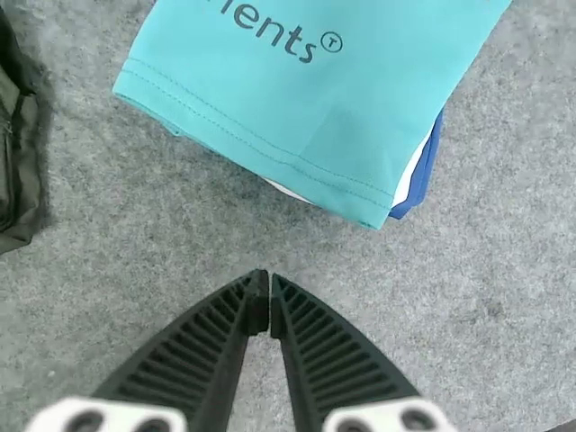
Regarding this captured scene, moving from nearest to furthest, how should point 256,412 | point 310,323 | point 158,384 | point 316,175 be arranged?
point 158,384
point 310,323
point 316,175
point 256,412

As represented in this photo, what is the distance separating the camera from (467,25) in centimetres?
20.0

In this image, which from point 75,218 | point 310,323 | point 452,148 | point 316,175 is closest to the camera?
point 310,323

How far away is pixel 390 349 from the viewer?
0.273m

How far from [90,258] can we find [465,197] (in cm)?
24.4

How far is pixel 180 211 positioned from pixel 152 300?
0.053 metres

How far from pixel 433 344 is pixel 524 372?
82 millimetres

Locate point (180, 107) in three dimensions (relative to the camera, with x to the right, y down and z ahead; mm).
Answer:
(-53, -50, 187)

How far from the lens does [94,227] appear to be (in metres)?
0.223

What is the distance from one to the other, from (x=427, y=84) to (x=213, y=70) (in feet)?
0.338

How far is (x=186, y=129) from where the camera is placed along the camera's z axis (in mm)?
188

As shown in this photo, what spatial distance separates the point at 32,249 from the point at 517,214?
315 mm

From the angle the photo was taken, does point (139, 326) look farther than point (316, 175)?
Yes

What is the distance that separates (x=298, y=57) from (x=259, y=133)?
0.043 metres

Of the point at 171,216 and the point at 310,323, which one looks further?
the point at 171,216

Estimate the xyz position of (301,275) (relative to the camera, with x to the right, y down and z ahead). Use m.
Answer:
(0.003, 0.037, 0.255)

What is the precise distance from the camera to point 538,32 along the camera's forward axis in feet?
1.000

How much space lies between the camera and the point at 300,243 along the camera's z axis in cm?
25.5

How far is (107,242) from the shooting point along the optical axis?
0.225m

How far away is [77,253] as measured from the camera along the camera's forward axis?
0.724ft

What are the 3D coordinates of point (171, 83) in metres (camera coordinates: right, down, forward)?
(-0.057, -0.061, 0.186)

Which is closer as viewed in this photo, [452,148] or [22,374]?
[22,374]

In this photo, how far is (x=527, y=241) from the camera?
30.3 centimetres
